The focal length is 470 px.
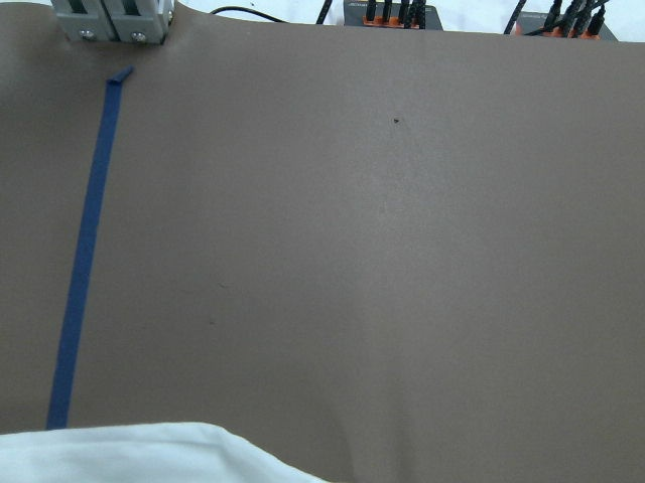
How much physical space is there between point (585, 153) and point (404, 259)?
0.501 ft

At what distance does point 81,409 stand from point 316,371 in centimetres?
12.3

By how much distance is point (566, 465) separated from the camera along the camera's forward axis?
24.8 centimetres

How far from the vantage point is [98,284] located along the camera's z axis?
0.26m

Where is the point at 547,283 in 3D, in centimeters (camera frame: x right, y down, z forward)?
(13.6, 2.6, 28.4)

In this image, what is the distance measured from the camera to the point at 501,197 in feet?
0.99

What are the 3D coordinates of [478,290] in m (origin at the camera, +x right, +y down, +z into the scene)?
(0.092, 0.030, 0.279)

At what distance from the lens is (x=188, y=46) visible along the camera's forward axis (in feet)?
1.06

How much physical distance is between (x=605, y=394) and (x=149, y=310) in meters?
0.26

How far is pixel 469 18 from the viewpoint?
48.5 centimetres

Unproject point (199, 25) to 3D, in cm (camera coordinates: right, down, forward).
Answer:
(-8.8, -15.2, 32.9)

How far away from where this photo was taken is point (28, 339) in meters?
0.25

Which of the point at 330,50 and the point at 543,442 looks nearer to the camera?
the point at 543,442

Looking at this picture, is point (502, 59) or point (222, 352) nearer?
point (222, 352)

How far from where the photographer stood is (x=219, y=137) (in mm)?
301

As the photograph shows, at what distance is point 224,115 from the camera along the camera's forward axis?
30.7 cm

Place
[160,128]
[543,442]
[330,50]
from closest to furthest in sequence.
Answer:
[543,442], [160,128], [330,50]

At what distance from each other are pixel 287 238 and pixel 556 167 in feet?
0.61

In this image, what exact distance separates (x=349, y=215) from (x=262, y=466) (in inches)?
5.81

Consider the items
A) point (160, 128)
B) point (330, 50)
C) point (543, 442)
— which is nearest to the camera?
point (543, 442)

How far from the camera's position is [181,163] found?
292mm

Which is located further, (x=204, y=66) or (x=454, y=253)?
(x=204, y=66)

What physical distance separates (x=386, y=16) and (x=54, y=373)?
39.3 centimetres
